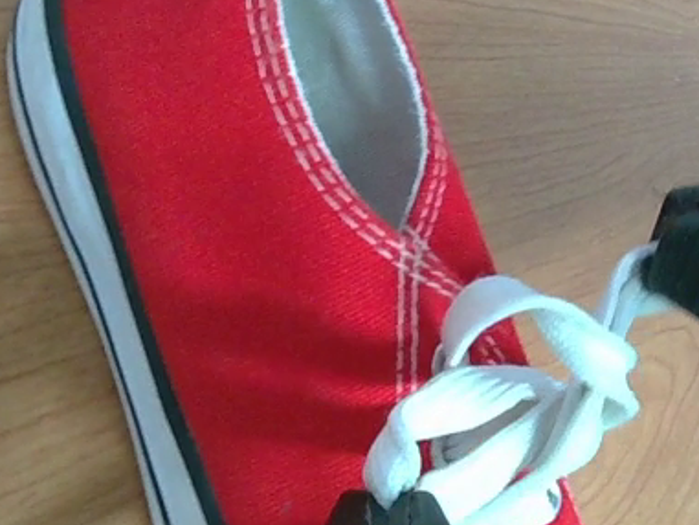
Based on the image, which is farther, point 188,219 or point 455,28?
point 455,28

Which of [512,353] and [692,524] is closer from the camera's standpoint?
[512,353]

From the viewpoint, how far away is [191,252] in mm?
121

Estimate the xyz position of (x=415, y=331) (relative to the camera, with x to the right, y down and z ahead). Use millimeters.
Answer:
(11, 11, 116)

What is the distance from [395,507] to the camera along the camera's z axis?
0.282ft

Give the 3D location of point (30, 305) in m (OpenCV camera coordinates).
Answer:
(-0.062, 0.008, 0.142)

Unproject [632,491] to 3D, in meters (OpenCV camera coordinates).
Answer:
(0.101, 0.081, 0.249)

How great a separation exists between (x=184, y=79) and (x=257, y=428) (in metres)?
0.059

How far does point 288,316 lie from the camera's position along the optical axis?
0.382 feet

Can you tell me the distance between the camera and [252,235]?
11.7 centimetres

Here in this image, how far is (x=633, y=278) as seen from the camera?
0.422 feet

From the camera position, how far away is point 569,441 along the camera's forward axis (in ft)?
0.366

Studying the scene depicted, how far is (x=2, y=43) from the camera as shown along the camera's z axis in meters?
0.151

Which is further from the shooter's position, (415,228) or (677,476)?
(677,476)

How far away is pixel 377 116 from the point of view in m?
0.131

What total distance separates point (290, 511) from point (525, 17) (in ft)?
0.737

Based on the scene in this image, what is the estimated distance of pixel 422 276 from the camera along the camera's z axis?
11.7cm

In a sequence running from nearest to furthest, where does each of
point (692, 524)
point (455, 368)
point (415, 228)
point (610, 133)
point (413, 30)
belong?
point (455, 368)
point (415, 228)
point (413, 30)
point (692, 524)
point (610, 133)

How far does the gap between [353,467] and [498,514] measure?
2.4cm

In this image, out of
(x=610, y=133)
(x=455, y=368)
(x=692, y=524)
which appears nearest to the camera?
(x=455, y=368)

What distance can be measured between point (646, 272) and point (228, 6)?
0.086 metres

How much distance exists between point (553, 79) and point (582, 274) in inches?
3.11

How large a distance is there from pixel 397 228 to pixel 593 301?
0.520 feet
